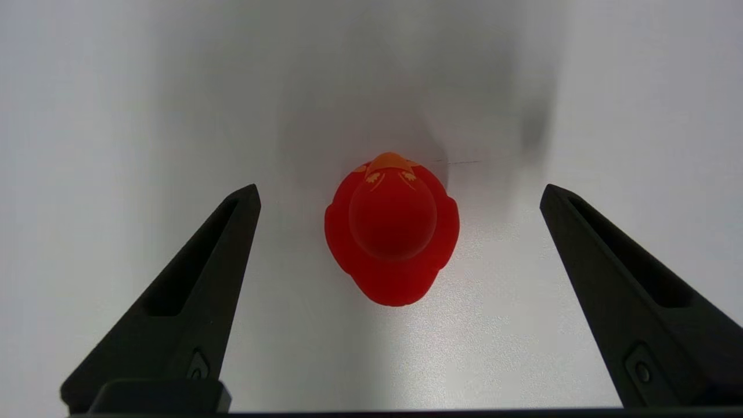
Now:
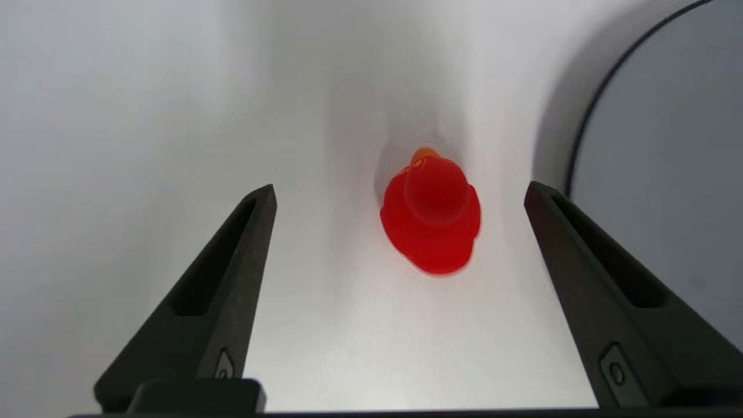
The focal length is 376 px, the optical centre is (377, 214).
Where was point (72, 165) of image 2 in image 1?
out of view
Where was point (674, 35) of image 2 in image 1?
out of view
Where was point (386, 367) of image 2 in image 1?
out of view
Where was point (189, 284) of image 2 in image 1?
on the gripper
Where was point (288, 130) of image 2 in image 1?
out of view
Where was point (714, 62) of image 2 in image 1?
out of view
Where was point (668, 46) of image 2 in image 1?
out of view
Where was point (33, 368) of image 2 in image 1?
[384, 26]
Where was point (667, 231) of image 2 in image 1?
out of view
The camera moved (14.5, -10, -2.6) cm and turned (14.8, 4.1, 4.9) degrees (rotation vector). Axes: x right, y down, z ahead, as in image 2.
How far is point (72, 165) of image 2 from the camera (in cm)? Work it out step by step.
In image 1: out of view, so can't triangulate
Depth ≈ 17.5 cm
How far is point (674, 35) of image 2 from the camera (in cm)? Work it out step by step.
In image 1: out of view, so can't triangulate
Depth ≈ 18.4 cm
